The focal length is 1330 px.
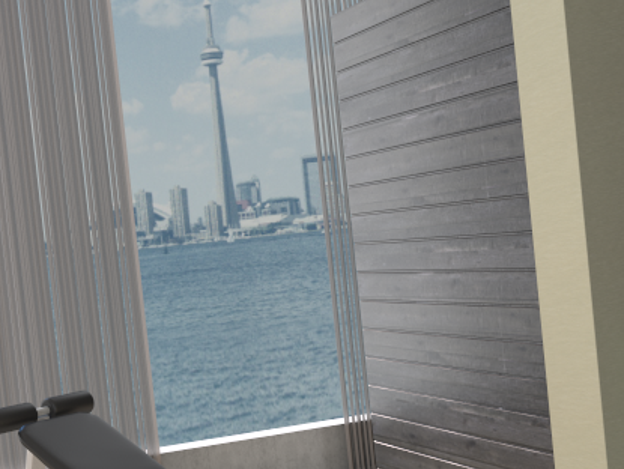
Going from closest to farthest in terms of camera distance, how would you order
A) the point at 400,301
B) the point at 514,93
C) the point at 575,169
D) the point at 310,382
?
the point at 575,169, the point at 514,93, the point at 400,301, the point at 310,382

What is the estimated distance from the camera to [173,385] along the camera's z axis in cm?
3617

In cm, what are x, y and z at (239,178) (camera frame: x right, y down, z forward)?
(-193, -150, 3576)

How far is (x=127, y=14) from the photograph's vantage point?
36121 mm

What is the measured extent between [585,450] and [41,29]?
392 centimetres

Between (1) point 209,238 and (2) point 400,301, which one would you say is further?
(1) point 209,238

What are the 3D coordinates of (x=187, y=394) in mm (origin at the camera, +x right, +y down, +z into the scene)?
(-3395, 4359, 36111)

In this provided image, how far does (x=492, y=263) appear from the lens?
4.77m

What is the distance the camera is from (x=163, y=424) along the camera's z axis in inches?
1426

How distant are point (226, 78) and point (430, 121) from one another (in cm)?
3099

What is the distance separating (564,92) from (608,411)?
0.63m

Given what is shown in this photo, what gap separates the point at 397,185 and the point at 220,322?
101ft

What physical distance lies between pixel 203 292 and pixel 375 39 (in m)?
30.7

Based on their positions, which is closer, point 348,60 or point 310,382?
point 348,60

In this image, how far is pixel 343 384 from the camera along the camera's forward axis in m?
6.38

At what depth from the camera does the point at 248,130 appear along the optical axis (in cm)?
3570

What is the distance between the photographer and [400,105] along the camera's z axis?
5.34 m

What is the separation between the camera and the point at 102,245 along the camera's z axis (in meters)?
6.00

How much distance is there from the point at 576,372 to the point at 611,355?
0.30 feet

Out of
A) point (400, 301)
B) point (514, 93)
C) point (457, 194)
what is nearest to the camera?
point (514, 93)

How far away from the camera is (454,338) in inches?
201

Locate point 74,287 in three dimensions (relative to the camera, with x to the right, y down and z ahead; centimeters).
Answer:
(-106, 24, 595)
